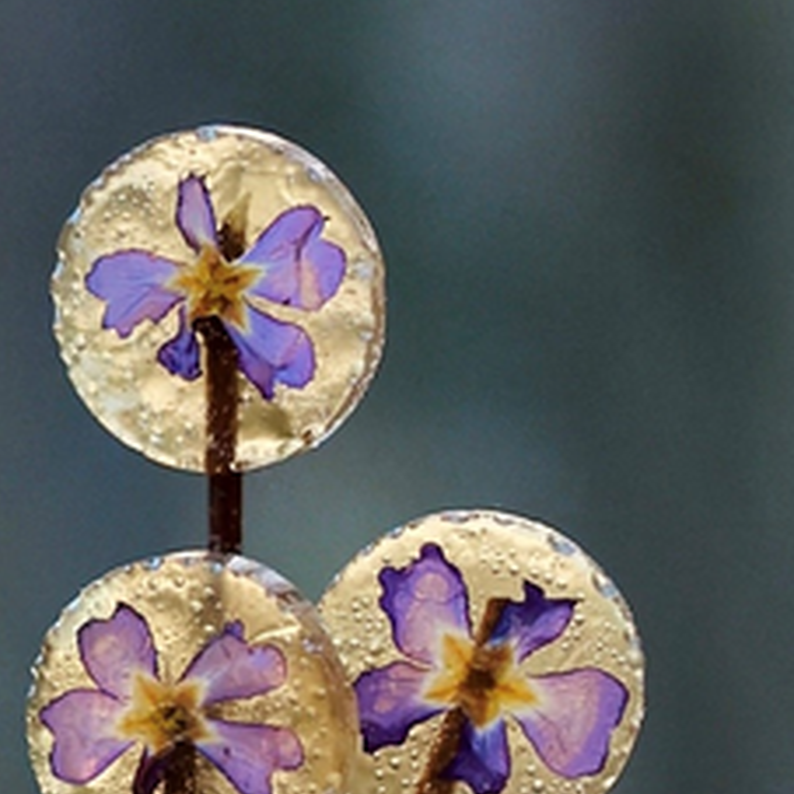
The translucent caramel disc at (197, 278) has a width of 4 cm.
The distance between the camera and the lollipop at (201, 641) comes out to 28 cm.
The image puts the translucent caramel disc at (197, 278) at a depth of 28 cm.
